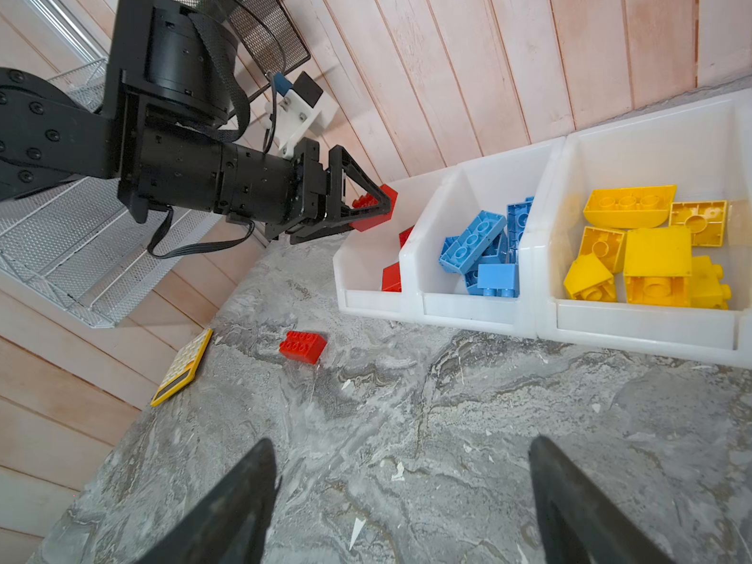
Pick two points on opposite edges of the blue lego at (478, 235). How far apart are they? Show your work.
True span ≈ 7.1 cm
Endpoints: (447, 271), (498, 214)
Span in pixels = sqrt((498 - 447)^2 + (271 - 214)^2) = 76 px
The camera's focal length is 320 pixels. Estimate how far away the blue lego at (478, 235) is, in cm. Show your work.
Depth = focal length * true span / span in pixels = 320 * 7.1 / 76 = 29.9 cm
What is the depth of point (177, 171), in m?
0.23
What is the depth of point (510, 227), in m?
0.30
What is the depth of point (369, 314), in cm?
36.3
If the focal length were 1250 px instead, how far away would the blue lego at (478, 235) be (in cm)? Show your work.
Depth = focal length * true span / span in pixels = 1250 * 7.1 / 76 = 116.8 cm
